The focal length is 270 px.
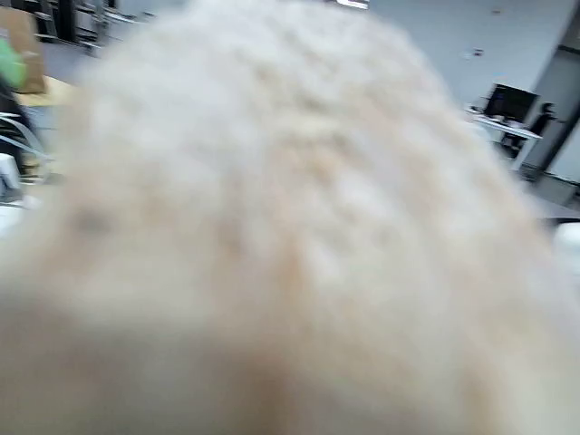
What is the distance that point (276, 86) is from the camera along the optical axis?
7.4cm

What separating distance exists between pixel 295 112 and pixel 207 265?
4.6 centimetres

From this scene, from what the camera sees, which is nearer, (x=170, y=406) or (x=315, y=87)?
(x=170, y=406)

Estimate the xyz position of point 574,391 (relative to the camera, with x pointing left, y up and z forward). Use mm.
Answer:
(-46, -27, 43)

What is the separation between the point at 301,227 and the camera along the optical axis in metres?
0.05

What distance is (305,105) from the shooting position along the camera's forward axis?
73 millimetres

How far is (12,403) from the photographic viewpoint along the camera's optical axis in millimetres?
34

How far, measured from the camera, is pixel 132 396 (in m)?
0.06

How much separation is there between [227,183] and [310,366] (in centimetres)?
3.8

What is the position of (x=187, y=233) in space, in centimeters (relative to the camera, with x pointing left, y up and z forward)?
(1.9, -0.2, 5.0)

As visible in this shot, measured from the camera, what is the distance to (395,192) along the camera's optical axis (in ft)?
0.20

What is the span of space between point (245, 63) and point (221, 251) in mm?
56

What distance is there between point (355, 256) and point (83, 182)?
56 millimetres

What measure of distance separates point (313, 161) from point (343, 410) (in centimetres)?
4.7

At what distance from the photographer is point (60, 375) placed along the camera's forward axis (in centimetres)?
3.6

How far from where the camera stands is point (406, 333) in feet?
0.14

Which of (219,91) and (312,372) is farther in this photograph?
(219,91)

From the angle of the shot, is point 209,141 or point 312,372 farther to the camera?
point 209,141

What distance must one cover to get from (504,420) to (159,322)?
63 millimetres

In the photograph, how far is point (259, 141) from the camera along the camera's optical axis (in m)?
0.07

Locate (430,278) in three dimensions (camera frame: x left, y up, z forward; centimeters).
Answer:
(-2.6, -1.0, 5.0)
